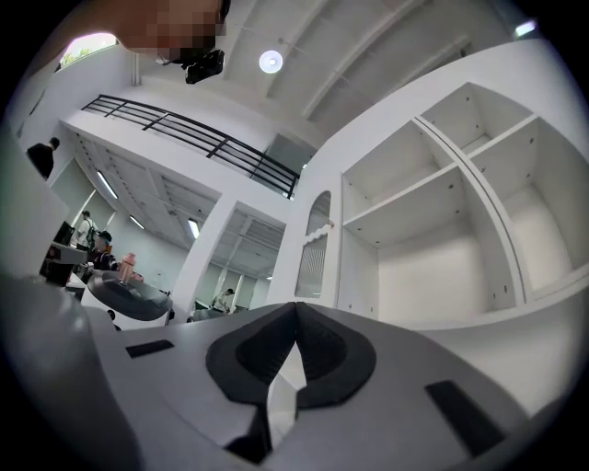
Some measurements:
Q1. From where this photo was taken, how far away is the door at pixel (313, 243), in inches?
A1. approx. 23.9 in

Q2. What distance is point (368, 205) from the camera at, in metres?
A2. approx. 0.694 m

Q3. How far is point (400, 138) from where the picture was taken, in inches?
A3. approx. 16.4 in

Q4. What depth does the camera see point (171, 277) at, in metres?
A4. approx. 4.817 m

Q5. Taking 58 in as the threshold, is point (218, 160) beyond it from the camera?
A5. yep

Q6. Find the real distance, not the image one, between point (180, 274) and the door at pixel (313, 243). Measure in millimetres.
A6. approx. 1416 mm

